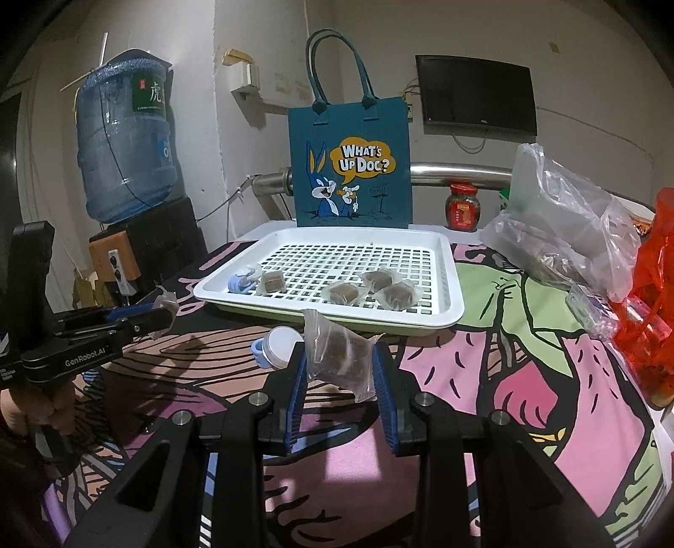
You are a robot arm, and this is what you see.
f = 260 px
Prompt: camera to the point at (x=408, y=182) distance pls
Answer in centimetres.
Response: 48.6 cm.

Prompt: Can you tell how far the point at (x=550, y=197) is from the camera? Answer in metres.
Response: 0.256 m.

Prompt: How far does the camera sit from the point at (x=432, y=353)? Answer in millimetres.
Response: 222 mm.

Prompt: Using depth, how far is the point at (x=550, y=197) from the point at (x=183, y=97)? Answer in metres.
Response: 0.833 m.

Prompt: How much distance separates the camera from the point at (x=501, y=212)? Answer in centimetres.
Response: 40.8 cm.

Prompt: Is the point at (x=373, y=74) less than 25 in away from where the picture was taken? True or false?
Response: False.

